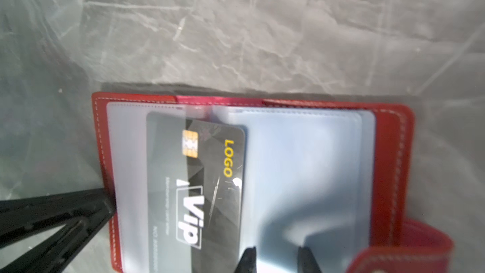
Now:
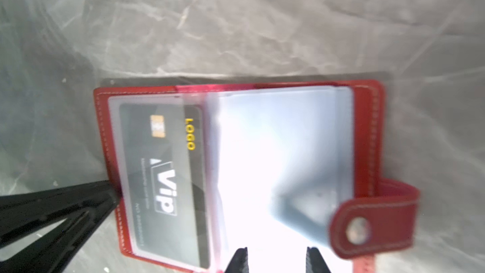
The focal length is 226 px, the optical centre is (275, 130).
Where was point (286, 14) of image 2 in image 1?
[288, 26]
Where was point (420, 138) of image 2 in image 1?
[439, 169]
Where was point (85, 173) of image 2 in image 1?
[78, 186]
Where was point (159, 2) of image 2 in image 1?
[155, 12]
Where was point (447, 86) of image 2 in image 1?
[473, 111]
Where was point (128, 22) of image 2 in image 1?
[124, 33]
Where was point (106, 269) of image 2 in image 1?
out of view
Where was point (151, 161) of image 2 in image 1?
moved
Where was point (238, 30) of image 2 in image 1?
[237, 43]
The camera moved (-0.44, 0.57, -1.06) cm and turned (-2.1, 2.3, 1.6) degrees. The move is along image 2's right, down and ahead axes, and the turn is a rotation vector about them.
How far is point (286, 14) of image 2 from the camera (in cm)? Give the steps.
Same point in image 1: (288, 26)
Lens distortion: small, but non-square pixels can throw off triangulation
Depth by eye ≈ 10.0 cm
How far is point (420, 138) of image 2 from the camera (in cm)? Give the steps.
Same point in image 1: (439, 169)
Lens distortion: small
With the camera's turn undone = (439, 169) rotated by (2.1, -2.3, -1.6) degrees = (426, 155)
Parallax in y = 155 − 138 = 17 px
Pixels from centre = 155 − 130 = 25 px
Depth = (focal length × move down − pixels from centre × move ahead) ÷ parallax = (226 × 0.57 − 25 × (-1.06)) ÷ 17 = (128.82 − (-26.5)) ÷ 17 = 155.32 ÷ 17 = 9.1 cm
